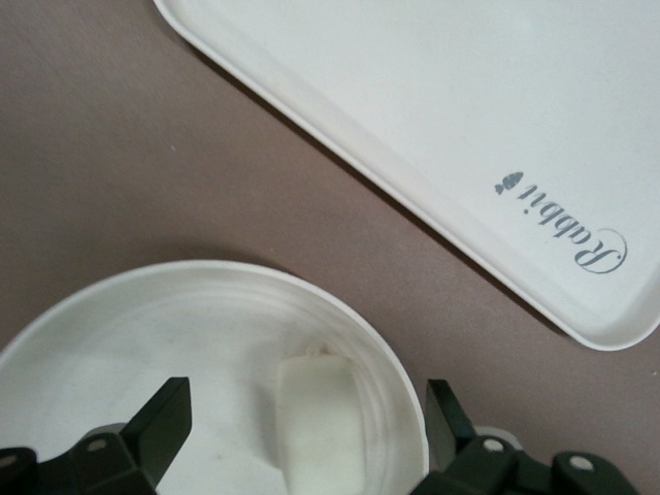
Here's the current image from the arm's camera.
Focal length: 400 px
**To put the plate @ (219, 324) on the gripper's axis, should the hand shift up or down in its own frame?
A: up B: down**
A: up

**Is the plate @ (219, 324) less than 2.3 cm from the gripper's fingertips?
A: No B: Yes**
A: No

